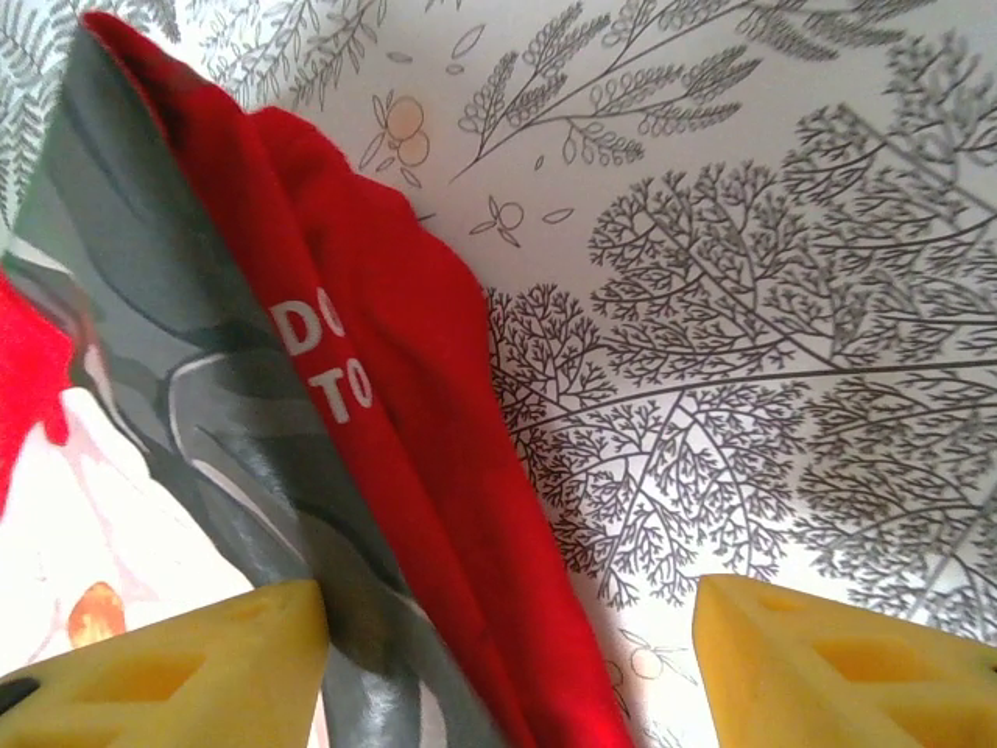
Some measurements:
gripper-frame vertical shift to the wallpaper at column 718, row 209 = up by 52 mm
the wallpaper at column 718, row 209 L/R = right
